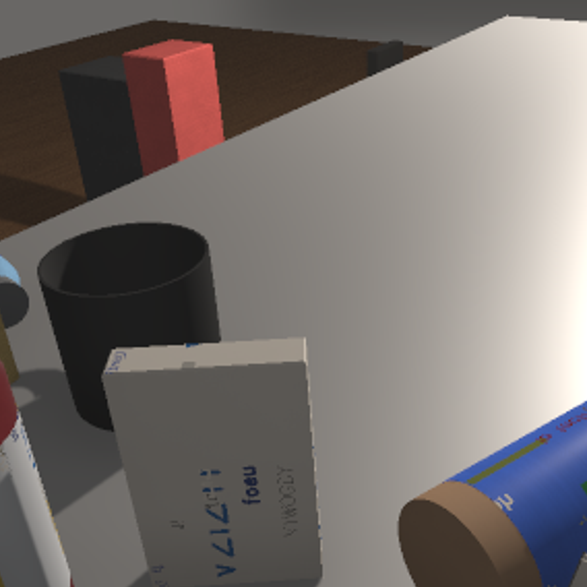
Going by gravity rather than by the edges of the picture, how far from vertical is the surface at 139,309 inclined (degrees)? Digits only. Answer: 0
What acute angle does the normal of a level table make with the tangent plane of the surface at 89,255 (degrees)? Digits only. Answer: 0
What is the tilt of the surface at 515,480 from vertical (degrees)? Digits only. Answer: 89
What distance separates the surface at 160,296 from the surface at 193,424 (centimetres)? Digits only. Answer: 11.2
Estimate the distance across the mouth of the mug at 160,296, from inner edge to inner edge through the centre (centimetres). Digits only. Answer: 8.0
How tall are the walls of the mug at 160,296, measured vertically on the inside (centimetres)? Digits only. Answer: 7.6
